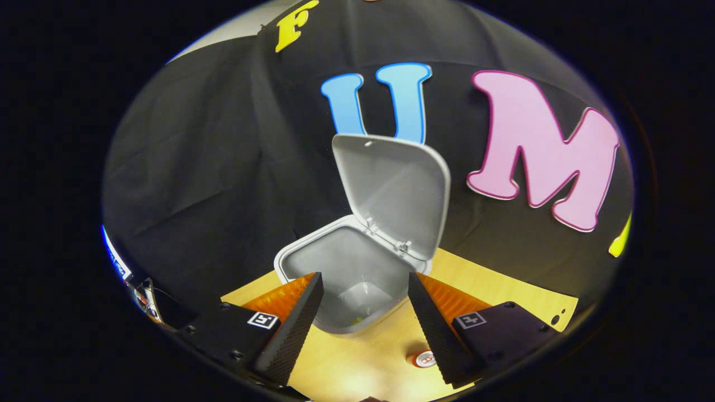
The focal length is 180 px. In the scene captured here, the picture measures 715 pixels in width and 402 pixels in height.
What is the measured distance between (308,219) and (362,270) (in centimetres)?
41.4

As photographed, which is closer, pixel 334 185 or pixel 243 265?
pixel 334 185

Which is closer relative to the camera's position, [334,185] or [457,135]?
[457,135]

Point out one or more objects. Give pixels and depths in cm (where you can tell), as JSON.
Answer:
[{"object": "bin", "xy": [290, 258], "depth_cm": 31.4}, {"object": "pop can", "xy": [424, 359]}]

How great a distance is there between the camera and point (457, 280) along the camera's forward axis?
0.453m

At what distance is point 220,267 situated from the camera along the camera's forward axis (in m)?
0.687

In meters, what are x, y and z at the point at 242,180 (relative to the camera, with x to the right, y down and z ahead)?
(-0.520, -0.130, 0.674)

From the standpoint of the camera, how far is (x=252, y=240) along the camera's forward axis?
2.737ft

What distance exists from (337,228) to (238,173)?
0.595 metres

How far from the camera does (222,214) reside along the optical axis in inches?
26.99

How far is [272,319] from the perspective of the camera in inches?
2.58

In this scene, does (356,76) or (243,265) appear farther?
(243,265)

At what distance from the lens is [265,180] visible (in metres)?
0.748

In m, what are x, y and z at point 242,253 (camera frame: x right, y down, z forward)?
(-0.627, 0.292, 0.793)

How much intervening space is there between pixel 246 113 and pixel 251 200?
48.3 centimetres

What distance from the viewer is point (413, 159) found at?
0.174m

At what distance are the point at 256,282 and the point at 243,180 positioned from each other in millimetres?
499

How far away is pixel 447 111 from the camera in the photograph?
11.77 inches
